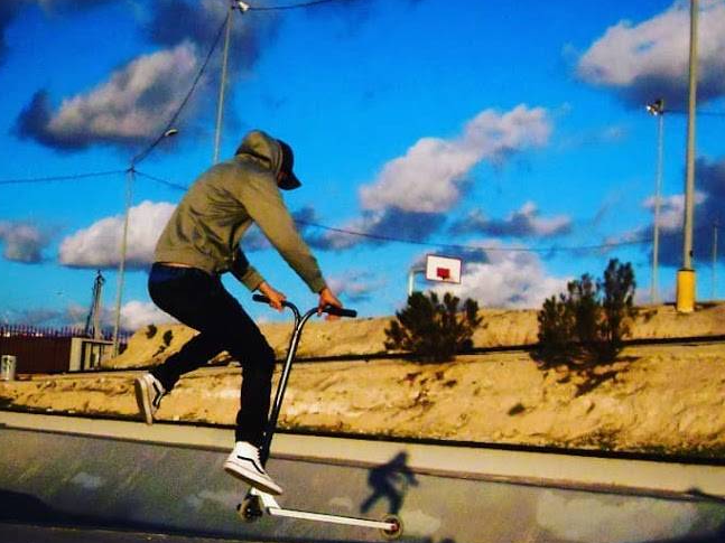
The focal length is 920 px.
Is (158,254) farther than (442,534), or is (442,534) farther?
(442,534)

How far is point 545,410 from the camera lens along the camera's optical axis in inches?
851

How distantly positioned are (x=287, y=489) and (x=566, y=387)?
46.3 feet

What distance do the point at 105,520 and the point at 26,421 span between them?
1006 centimetres

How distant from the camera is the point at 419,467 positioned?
505 inches

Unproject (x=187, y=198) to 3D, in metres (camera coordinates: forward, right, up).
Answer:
(5.88, -1.09, 0.45)

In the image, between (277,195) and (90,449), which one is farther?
(90,449)

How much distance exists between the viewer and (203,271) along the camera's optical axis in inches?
228

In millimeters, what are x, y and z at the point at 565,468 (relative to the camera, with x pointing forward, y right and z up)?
(11023, 2477, -2410)

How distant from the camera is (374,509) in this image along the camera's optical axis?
8.50m

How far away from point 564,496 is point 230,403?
22854 millimetres

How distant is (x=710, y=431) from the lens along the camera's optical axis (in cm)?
1778

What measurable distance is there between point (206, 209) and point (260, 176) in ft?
1.30

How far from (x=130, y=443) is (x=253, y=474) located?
19.1ft

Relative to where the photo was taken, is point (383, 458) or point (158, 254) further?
point (383, 458)

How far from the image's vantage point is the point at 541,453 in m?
11.4

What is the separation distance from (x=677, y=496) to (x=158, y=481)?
573cm

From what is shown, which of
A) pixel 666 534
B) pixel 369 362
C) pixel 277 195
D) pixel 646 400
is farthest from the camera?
pixel 369 362

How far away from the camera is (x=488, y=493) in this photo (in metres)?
8.08

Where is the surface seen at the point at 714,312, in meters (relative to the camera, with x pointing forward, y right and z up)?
(25.97, 10.16, -1.19)

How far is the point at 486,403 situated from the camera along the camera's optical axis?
916 inches

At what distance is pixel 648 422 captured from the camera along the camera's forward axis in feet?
63.0

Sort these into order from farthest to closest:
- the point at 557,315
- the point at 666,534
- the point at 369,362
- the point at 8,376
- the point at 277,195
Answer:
the point at 8,376 → the point at 369,362 → the point at 557,315 → the point at 666,534 → the point at 277,195
